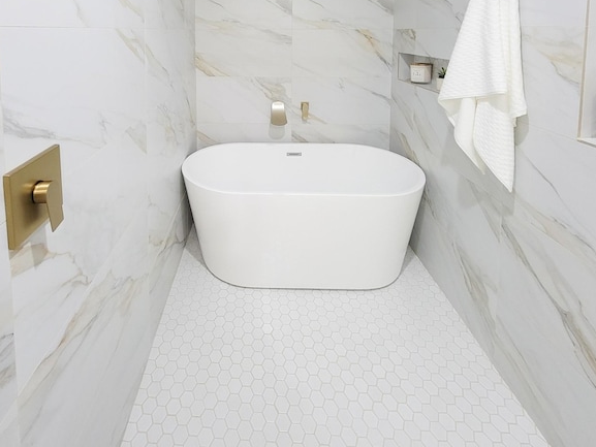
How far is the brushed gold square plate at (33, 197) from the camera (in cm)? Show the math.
Opposite edges: (57, 144), (10, 250)
Real span: about 22.4 cm
Span in the image = sqrt((57 - 10)^2 + (250 - 144)^2) = 116 px
Focal length: about 520 px
Distance = focal length * real span / span in the image = 520 * 22.4 / 116 = 100.4 cm
